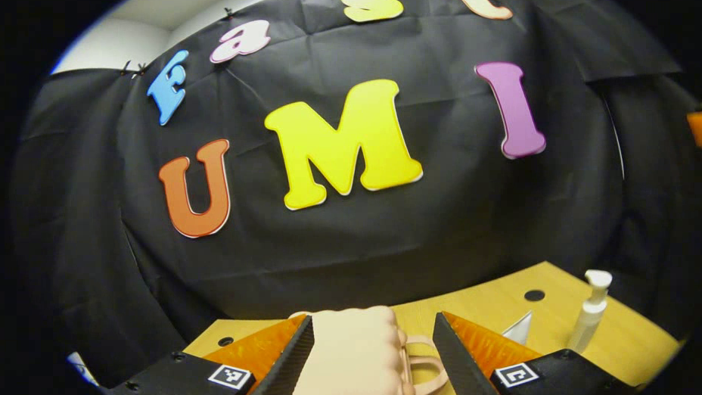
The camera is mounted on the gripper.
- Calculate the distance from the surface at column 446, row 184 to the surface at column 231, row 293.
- Around 704 millimeters.
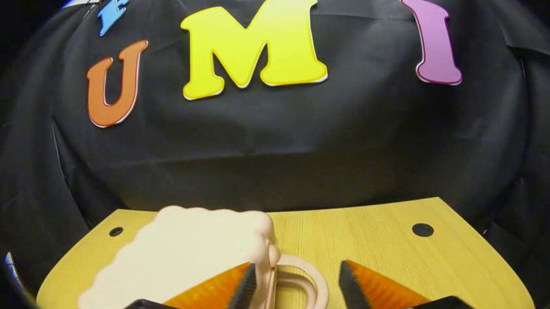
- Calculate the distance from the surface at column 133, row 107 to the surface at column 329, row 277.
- Around 662 millimeters.
